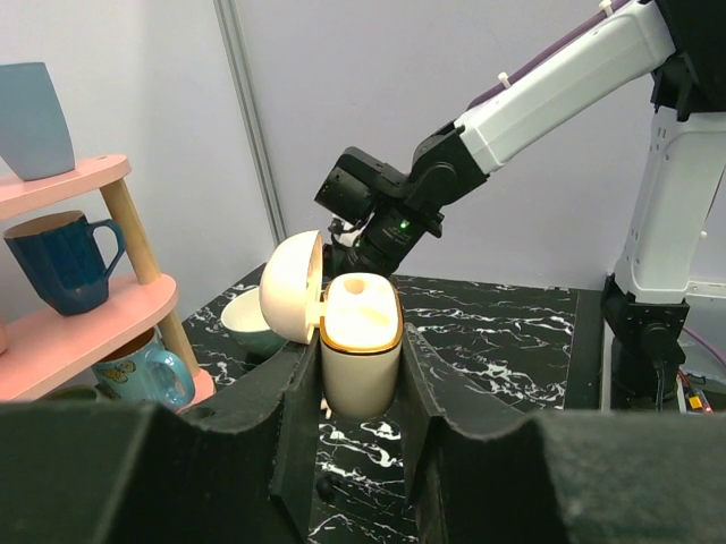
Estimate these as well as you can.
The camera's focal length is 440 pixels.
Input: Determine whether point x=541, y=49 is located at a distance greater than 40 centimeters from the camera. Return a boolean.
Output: True
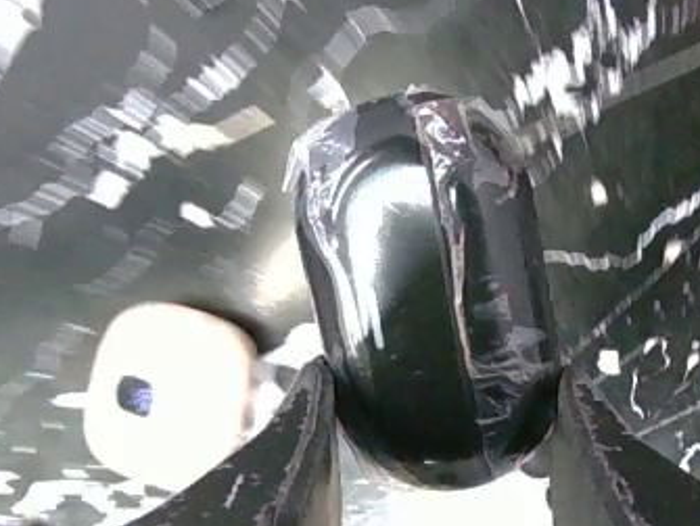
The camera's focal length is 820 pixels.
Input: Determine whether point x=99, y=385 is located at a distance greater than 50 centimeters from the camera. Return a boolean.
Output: False
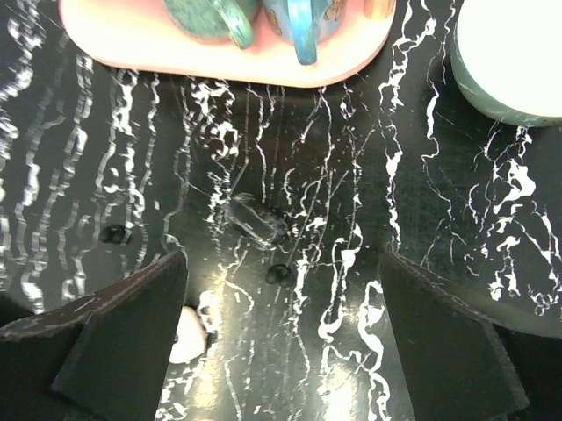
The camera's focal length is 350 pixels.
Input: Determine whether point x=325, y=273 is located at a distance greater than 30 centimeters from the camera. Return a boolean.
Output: True
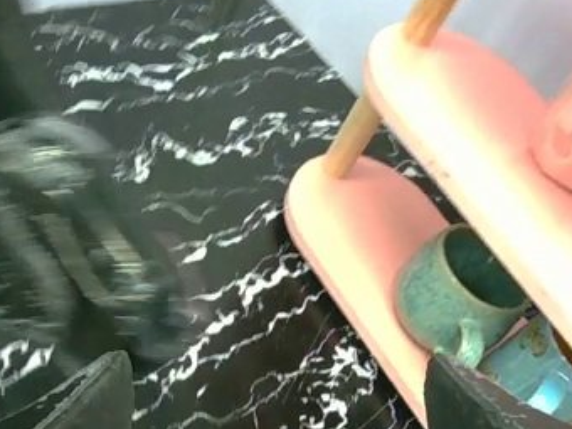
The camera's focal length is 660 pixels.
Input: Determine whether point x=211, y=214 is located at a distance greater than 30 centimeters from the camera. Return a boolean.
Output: True
